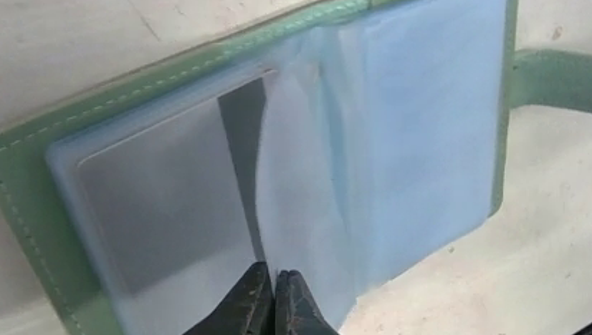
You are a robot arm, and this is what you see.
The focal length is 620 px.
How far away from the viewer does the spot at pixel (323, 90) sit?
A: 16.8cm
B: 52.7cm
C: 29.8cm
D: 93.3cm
A

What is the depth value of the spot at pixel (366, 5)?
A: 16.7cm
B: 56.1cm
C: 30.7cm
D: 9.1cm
A

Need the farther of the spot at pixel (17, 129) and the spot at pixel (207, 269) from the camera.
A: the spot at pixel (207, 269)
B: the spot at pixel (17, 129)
A

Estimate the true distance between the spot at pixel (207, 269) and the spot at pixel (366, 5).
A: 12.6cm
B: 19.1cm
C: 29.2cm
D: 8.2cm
D

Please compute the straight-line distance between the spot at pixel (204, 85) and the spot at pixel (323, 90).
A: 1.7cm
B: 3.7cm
B

